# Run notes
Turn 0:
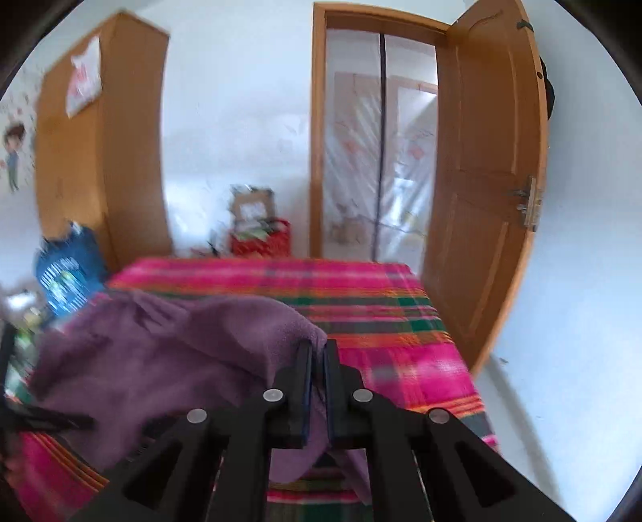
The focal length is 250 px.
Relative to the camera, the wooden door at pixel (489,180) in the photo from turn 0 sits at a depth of 0.80 m.
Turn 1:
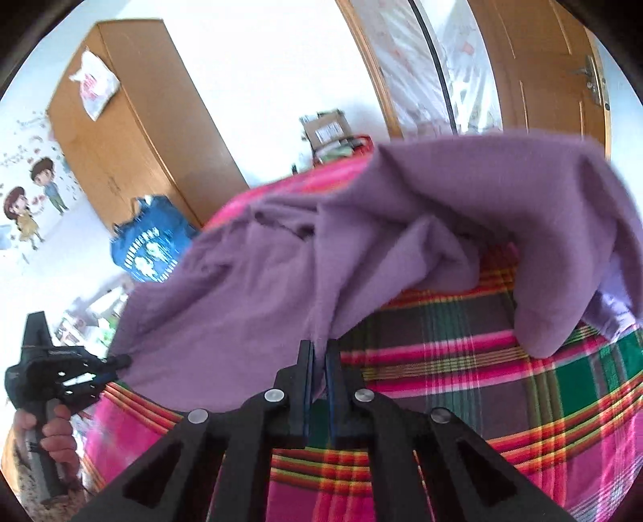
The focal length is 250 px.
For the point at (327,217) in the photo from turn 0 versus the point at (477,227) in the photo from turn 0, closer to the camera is the point at (477,227) in the photo from turn 0.
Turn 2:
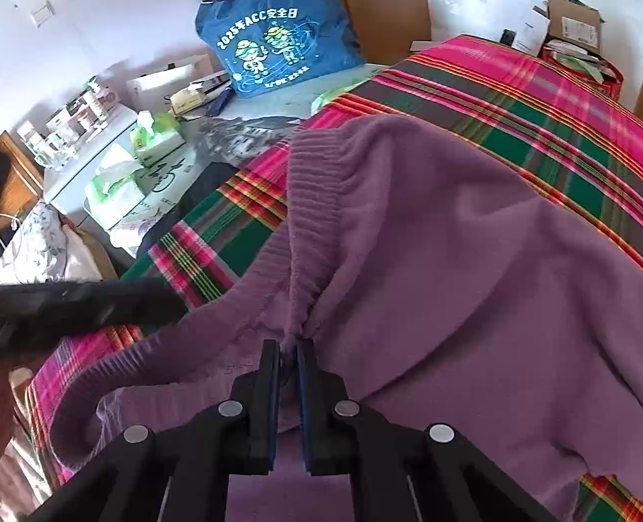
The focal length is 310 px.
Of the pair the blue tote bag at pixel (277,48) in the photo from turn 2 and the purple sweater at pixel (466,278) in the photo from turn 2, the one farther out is the blue tote bag.
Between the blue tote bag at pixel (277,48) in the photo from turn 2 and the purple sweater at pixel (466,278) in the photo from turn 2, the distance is 0.56 m.
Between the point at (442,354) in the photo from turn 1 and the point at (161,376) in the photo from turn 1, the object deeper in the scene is the point at (161,376) in the photo from turn 1.
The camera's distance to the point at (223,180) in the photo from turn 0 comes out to 1.26 m.
